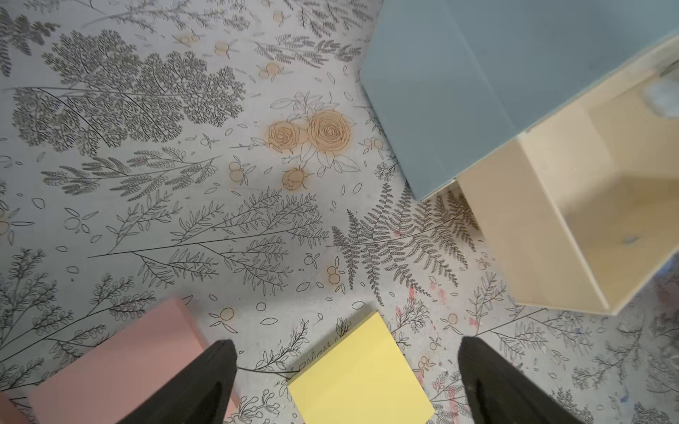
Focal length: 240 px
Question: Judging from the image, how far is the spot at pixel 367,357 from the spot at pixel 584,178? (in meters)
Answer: Approximately 0.221 m.

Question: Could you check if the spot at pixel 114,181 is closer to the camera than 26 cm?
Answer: Yes.

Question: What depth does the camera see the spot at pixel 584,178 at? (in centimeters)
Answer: Approximately 19.7 cm.

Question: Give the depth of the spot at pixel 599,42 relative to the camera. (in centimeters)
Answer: Approximately 8.4 cm.

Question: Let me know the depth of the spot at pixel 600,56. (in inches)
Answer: Approximately 3.3 in.

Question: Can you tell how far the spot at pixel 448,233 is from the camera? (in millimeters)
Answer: Approximately 220 mm.

